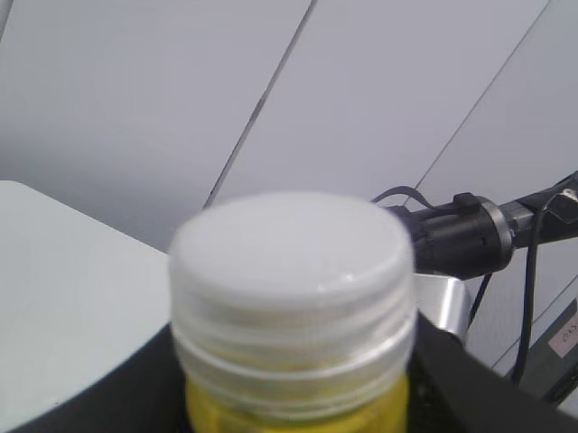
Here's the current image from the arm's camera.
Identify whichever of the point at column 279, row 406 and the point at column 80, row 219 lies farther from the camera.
point at column 80, row 219

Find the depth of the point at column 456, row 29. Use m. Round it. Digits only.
0.75

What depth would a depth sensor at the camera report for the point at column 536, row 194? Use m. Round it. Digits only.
0.29

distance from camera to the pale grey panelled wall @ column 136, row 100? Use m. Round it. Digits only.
0.73

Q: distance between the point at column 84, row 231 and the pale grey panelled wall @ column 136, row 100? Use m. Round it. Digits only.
0.23

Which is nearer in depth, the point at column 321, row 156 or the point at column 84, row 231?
point at column 84, row 231

